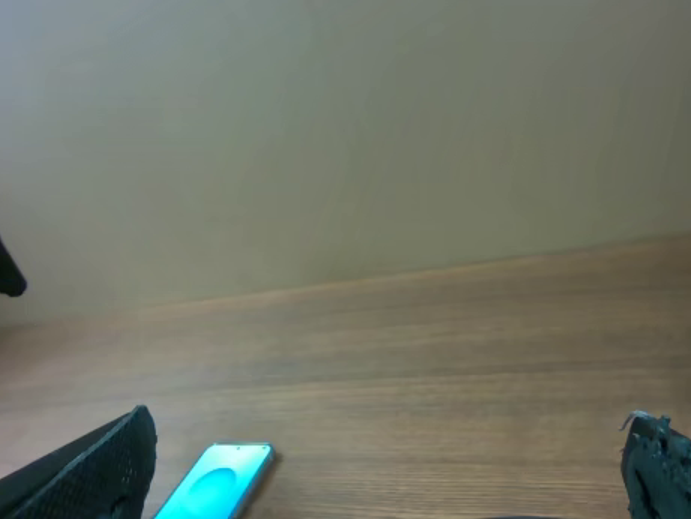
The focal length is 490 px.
Q1. I'm trying to tell which is farther from the camera, point (505, 506) or point (577, 30).
A1. Point (577, 30), I'd say.

Q2. Guess how far point (246, 44) is from the lens. [mm]
A2. It's roughly 601 mm from the lens.

Q3. What's the z-distance of point (119, 192) from the camera, in mm?
A3. Maybe 759 mm.

Q4. For point (26, 131) and point (481, 305), which is farther from the camera?
A4. Point (26, 131) is further.

Q5. Tell me the distance from the viewpoint to point (5, 17). [mm]
A5. Estimated at 684 mm.

